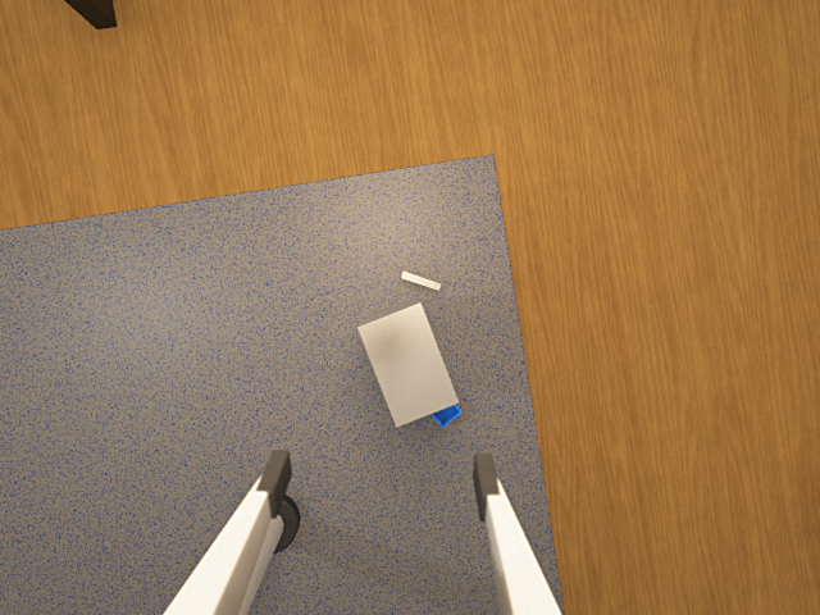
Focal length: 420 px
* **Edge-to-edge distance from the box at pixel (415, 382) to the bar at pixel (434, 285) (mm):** 25
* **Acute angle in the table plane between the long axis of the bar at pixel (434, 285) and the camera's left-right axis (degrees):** 18
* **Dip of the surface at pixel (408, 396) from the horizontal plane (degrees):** 0
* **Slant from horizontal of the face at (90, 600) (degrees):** 0
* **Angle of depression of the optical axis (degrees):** 87
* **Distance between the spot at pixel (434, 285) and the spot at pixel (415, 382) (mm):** 239
